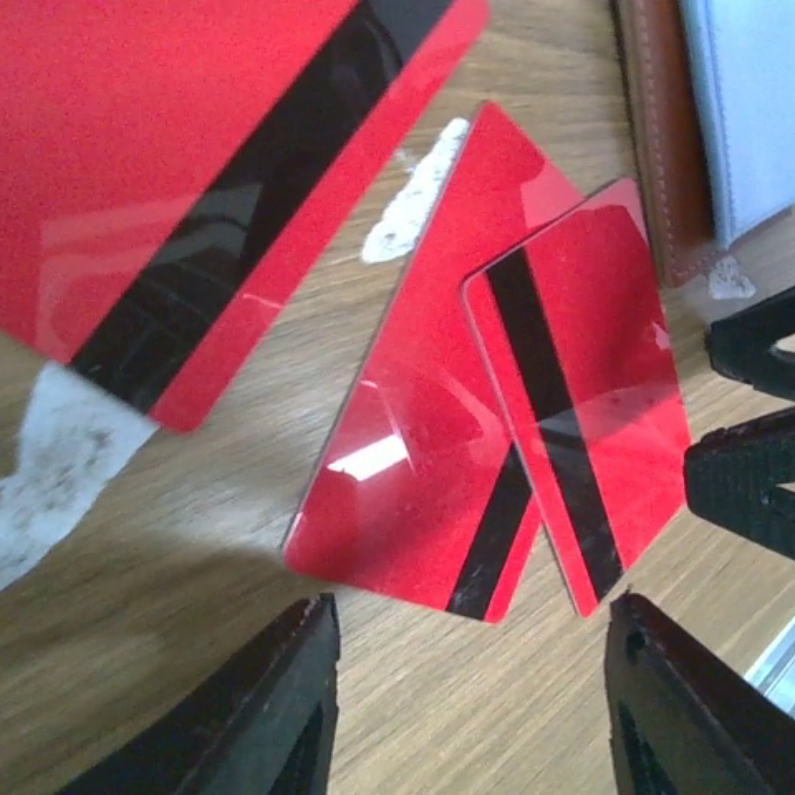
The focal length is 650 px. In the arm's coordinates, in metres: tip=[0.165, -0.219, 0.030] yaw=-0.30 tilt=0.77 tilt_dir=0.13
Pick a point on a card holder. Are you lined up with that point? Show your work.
Card holder: at (757, 62)
Spot straight below the gripper: (384, 589)
Error right in the picture ≈ 0.098 m
Error up in the picture ≈ 0.104 m
Picture right, in the arm's axes = (cos(yaw), sin(yaw)) = (cos(-0.30), sin(-0.30)) = (0.955, -0.296)
Picture up, in the arm's axes = (-sin(yaw), cos(yaw)) = (0.296, 0.955)
Move = error right × picture right + error up × picture up = 0.098 × (0.955, -0.296) + 0.104 × (0.296, 0.955) = (0.124, 0.070) m
Goal = tip + move = (0.165, -0.219) + (0.124, 0.070) = (0.289, -0.149) m
Length of the move = √(0.124² + 0.070²) = 0.142 m
Lined up (within 0.02 m)? 0.142 ≥ 0.02, so no
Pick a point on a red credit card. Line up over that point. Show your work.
Red credit card: at (565, 310)
Spot straight below the gripper: (384, 589)
Error right in the picture ≈ 0.044 m
Error up in the picture ≈ 0.047 m
Picture right, in the arm's axes = (cos(yaw), sin(yaw)) = (cos(-0.30), sin(-0.30)) = (0.955, -0.296)
Picture up, in the arm's axes = (-sin(yaw), cos(yaw)) = (0.296, 0.955)
Move = error right × picture right + error up × picture up = 0.044 × (0.955, -0.296) + 0.047 × (0.296, 0.955) = (0.056, 0.032) m
Goal = tip + move = (0.165, -0.219) + (0.056, 0.032) = (0.221, -0.187) m
Length of the move = √(0.056² + 0.032²) = 0.064 m
Lined up before the move (within 0.02 m)? 0.064 ≥ 0.02, so no
